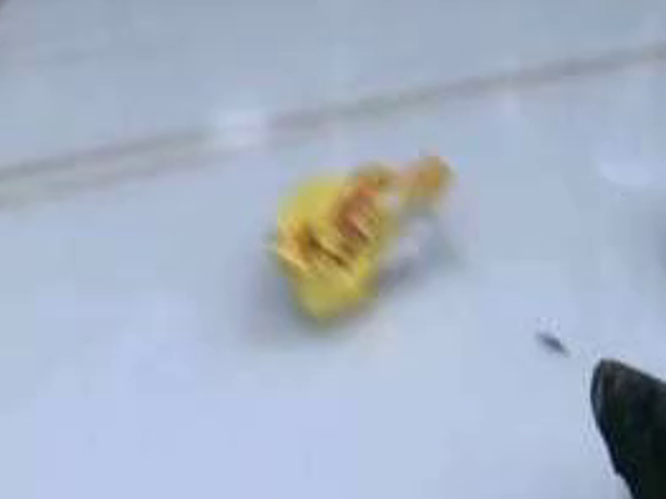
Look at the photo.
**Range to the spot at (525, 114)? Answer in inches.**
Estimated at 22.5in.

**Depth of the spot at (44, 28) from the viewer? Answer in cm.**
That's 76.3cm.

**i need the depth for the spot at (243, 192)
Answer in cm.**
Roughly 53.0cm from the viewpoint.

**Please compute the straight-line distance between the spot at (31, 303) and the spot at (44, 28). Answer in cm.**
Somewhere around 36.3cm.

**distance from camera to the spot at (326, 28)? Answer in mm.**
694mm or so.

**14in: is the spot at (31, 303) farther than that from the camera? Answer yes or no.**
Yes

